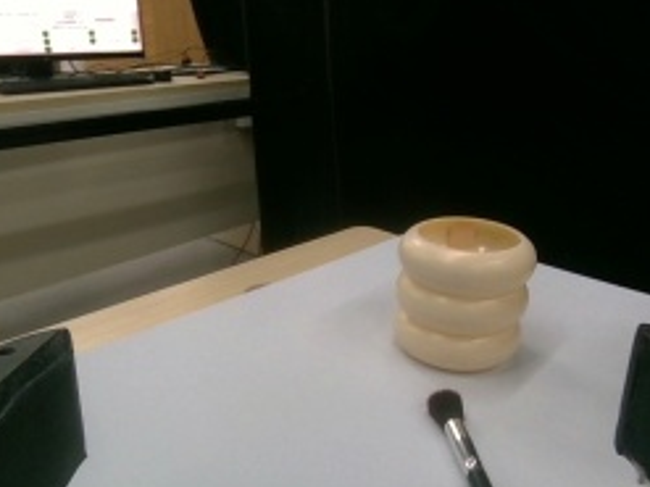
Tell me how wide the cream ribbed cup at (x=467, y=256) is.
9.6 cm
